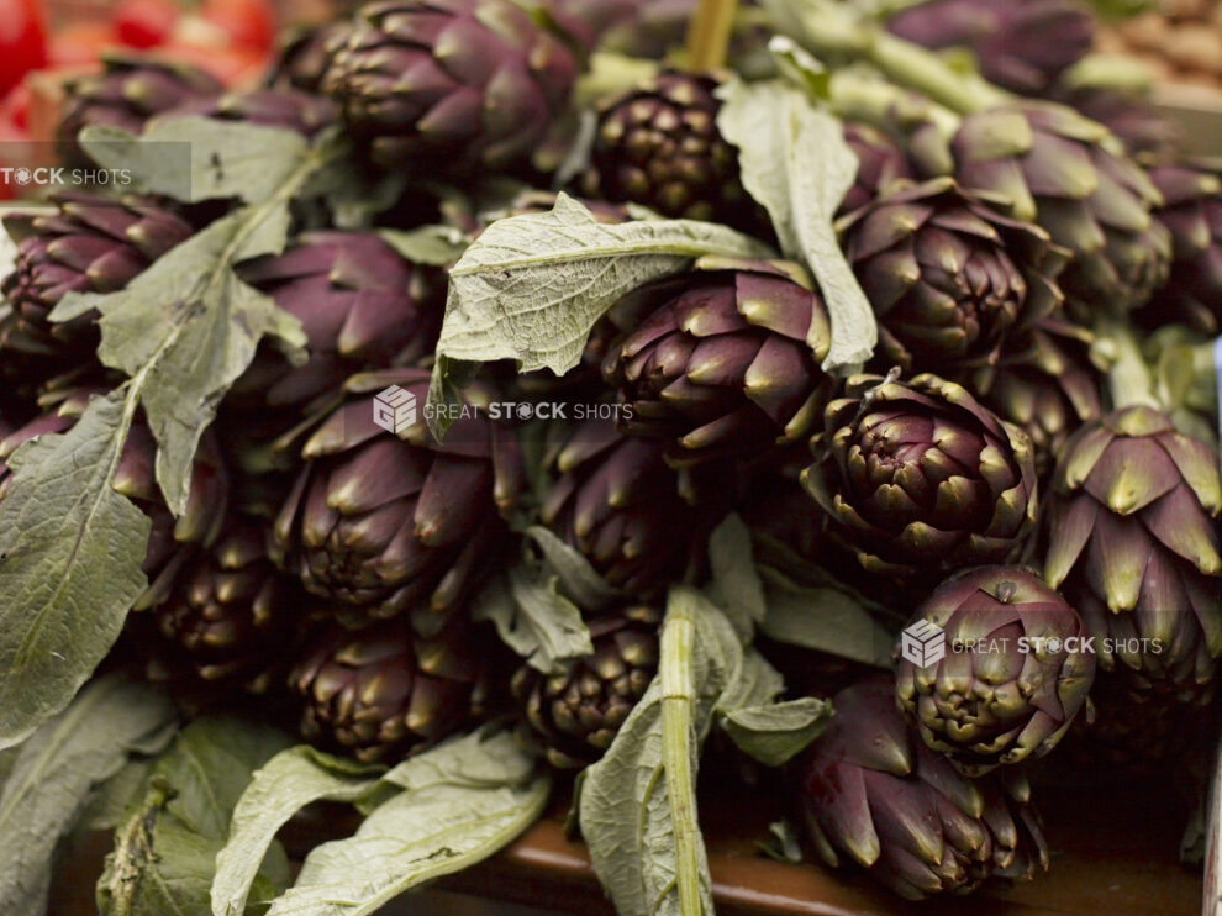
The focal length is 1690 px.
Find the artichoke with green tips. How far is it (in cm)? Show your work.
Position in the image: (399, 507)
Edge pixels: (324, 604), (475, 414)
Size in pixels = √((475 - 324)² + (604 - 414)²) = 243 px
Physical size ≈ 7.9 cm
Depth = focal length · physical size / size in pixels = 1690 · 7.9 / 243 = 54.9 cm
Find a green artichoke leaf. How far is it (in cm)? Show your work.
Position in the image: (203, 317)
Edge pixels: (158, 485), (305, 143)
Size in pixels = √((305 - 158)² + (485 - 143)²) = 372 px
Physical size ≈ 12.3 cm
Depth = focal length · physical size / size in pixels = 1690 · 12.3 / 372 = 55.9 cm
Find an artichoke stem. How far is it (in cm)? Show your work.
Position in the image: (932, 75)
Edge pixels: (869, 43), (1009, 101)
Size in pixels = √((1009 - 869)² + (101 - 43)²) = 152 px
Physical size ≈ 6.2 cm
Depth = focal length · physical size / size in pixels = 1690 · 6.2 / 152 = 68.9 cm
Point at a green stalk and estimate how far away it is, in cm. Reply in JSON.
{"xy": [860, 37], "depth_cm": 70.0}
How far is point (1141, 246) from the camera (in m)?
0.587
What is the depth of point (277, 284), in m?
0.581
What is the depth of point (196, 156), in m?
0.602
